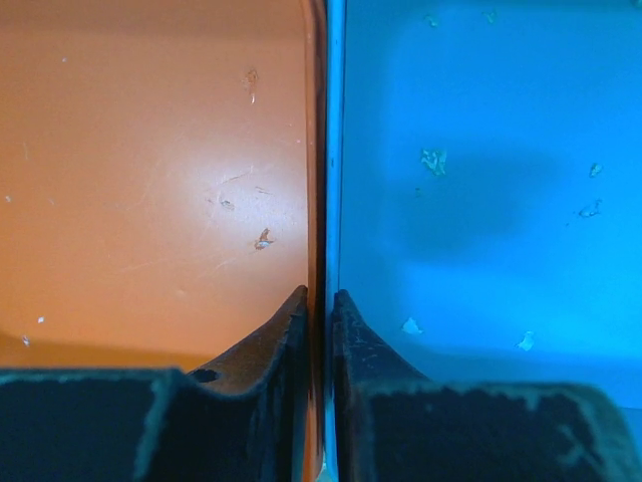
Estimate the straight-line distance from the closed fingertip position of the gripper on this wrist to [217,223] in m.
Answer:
0.058

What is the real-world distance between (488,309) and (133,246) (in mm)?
151

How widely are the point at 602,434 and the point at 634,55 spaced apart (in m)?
0.150

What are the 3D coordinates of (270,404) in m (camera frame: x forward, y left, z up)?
(0.058, 0.007, -0.022)

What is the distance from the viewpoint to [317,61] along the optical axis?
0.147 meters

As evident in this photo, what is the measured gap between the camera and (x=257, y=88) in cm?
15.4

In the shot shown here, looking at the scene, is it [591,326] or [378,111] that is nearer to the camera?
[378,111]

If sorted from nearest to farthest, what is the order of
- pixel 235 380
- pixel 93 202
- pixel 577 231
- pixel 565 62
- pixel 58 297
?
pixel 235 380 < pixel 565 62 < pixel 577 231 < pixel 93 202 < pixel 58 297

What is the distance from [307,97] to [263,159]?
0.092 ft

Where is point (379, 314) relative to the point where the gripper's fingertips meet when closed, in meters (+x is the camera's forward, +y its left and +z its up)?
(0.032, -0.024, -0.013)

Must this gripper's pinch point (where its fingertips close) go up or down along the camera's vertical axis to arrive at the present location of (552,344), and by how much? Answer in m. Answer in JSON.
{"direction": "down", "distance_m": 0.026}

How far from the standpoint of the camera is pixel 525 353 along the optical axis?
7.11 inches

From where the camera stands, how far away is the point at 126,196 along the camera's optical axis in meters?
0.178

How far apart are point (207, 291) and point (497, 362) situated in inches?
5.14

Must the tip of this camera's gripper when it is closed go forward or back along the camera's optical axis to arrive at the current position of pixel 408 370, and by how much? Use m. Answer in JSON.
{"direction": "back", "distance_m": 0.071}

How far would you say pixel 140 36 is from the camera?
0.152m

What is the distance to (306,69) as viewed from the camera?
0.489 feet

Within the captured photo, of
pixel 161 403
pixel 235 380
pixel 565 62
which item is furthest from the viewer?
pixel 565 62

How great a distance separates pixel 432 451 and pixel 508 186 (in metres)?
0.144

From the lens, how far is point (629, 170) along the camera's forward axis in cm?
14.8

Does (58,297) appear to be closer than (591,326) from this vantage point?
No

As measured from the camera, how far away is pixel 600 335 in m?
0.173

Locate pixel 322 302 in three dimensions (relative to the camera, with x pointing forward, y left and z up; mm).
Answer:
(137, -1, -19)

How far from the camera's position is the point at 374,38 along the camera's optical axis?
0.466ft

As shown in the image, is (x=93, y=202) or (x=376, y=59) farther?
(x=93, y=202)

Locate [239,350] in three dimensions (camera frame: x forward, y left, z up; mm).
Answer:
(90, 17, -23)

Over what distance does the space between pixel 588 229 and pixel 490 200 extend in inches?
1.55
